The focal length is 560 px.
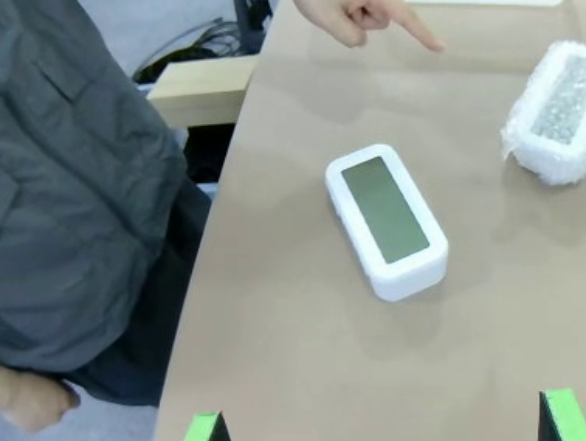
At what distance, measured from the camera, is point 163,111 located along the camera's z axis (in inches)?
69.28

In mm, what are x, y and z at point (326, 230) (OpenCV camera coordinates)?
(31, 9, 535)

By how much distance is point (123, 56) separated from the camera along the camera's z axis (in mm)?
2371

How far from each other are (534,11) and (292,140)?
0.360 m

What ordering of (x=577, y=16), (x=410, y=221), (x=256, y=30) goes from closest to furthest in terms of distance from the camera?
1. (x=410, y=221)
2. (x=577, y=16)
3. (x=256, y=30)

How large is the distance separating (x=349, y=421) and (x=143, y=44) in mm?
2290

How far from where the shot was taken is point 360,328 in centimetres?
47.5

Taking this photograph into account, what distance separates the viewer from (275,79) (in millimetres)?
666

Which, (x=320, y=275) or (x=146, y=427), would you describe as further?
(x=146, y=427)

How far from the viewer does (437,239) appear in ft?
1.484

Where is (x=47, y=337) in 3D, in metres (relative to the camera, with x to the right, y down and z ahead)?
(-0.276, 0.124, 0.579)

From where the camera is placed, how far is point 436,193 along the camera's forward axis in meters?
0.531

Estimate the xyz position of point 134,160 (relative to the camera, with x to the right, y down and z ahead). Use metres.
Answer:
(-0.191, -0.072, 0.658)

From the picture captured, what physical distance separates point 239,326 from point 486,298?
0.723 ft

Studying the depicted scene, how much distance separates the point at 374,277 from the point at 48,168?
0.338m

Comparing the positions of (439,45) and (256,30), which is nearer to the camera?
(439,45)

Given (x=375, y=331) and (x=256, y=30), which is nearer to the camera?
(x=375, y=331)

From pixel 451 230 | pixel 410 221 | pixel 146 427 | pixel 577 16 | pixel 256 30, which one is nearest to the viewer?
pixel 410 221

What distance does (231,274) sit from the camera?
533mm

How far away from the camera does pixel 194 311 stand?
52.0 centimetres

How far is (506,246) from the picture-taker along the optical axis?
0.485 metres

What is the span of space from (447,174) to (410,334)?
0.562ft

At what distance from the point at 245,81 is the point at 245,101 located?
3.443 feet
